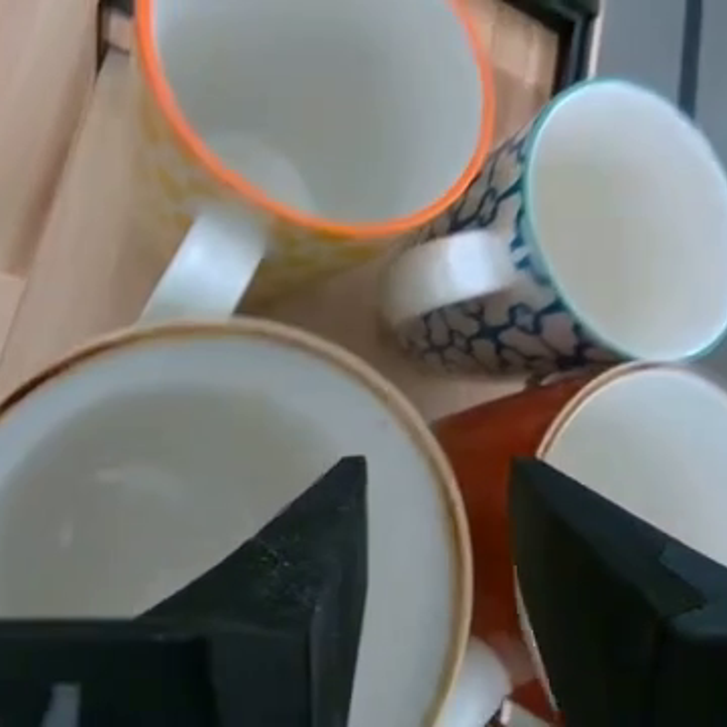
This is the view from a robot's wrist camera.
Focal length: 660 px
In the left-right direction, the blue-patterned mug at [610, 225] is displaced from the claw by 5.3 centimetres to the right.
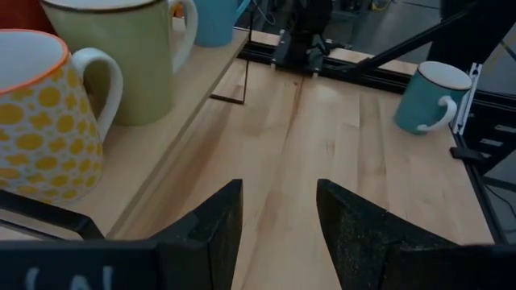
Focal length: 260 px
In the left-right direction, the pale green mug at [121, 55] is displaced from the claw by 12.1 centimetres to the left.
